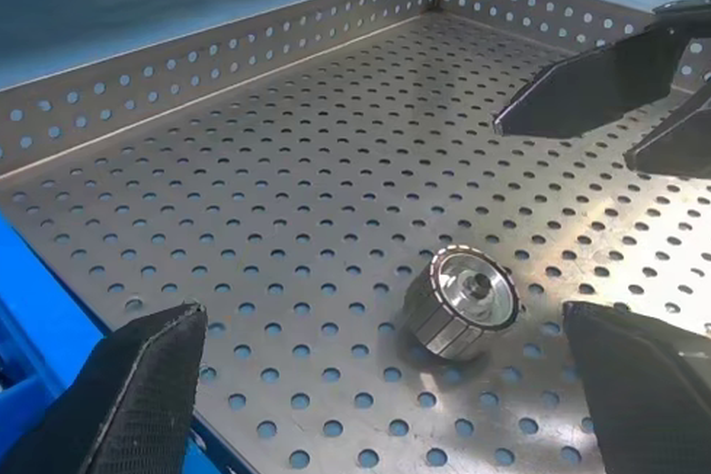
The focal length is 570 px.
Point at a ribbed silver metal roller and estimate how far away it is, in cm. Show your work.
Location: (461, 301)
Opposite edges: (420, 342), (498, 265)
Size in the image = √((498 - 420)² + (342 - 265)²) = 110 px
True size ≈ 4.1 cm
Distance from the camera = focal length × true size / size in the image = 570 × 4.1 / 110 = 21.2 cm
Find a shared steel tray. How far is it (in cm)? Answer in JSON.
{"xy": [271, 167], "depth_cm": 29.5}
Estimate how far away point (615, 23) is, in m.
0.40
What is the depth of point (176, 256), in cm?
24.5
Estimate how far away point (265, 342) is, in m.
0.21
